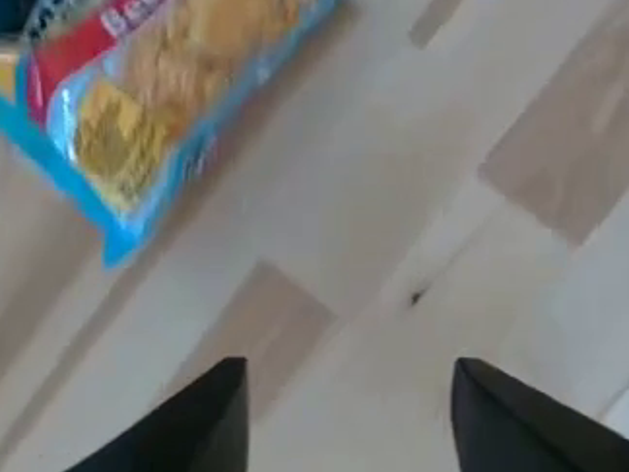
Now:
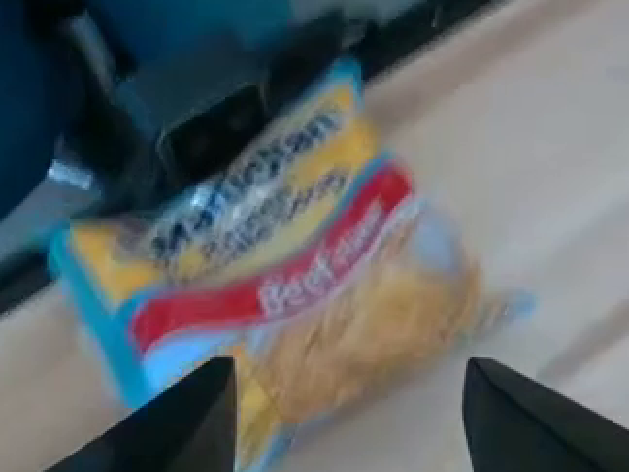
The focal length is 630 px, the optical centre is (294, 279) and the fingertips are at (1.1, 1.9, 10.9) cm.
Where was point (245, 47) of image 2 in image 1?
out of view
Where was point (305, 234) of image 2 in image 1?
out of view
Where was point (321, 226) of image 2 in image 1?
out of view
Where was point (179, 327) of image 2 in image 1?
[57, 84]
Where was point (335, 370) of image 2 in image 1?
[191, 66]
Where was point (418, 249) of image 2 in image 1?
out of view
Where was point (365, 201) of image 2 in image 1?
out of view
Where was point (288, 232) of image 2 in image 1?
out of view
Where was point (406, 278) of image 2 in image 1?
out of view
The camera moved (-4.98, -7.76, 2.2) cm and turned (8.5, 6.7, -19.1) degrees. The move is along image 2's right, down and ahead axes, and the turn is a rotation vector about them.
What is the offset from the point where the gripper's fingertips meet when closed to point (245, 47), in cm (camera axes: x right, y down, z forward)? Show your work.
Same point in image 1: out of view, so can't triangulate
Depth by eye ≈ 20.8 cm
Right of the camera = (x − centre x) × depth ÷ focal length = (245 − 294) × 20.8 ÷ 630 = -1.6 cm
Down from the camera = (y − centre y) × depth ÷ focal length = (47 − 279) × 20.8 ÷ 630 = -7.7 cm
From the fingertips = (right, down, depth) − fingertips = (-1.6, -7.7, 20.8) − (1.1, 1.9, 10.9) = (-2.7, -9.6, 9.9) cm
Between the fingers? no
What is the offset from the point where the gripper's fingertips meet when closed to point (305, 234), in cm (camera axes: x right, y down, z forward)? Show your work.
Same point in image 1: out of view, so can't triangulate
Depth by eye ≈ 19.5 cm
Right of the camera = (x − centre x) × depth ÷ focal length = (305 − 294) × 19.5 ÷ 630 = 0.3 cm
Down from the camera = (y − centre y) × depth ÷ focal length = (234 − 279) × 19.5 ÷ 630 = -1.4 cm
From the fingertips = (right, down, depth) − fingertips = (0.3, -1.4, 19.5) − (1.1, 1.9, 10.9) = (-0.8, -3.3, 8.6) cm
Between the fingers? no
